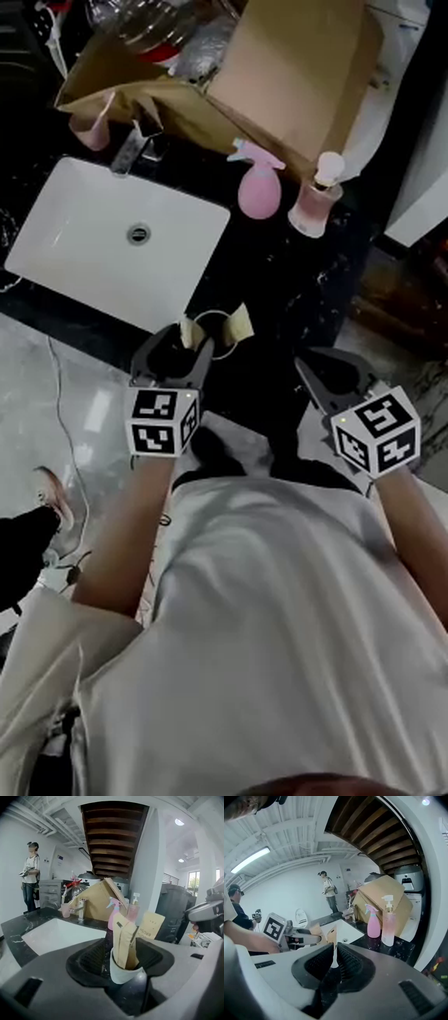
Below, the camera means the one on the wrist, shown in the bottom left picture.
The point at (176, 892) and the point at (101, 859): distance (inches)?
Around 87.0in.
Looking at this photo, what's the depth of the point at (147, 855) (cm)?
The depth is 84.6cm.
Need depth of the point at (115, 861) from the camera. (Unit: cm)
Close to 182.8cm.
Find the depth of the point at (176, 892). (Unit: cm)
59.5cm or so.
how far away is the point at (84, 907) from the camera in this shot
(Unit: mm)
About 494mm.
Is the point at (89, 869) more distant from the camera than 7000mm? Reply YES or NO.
NO
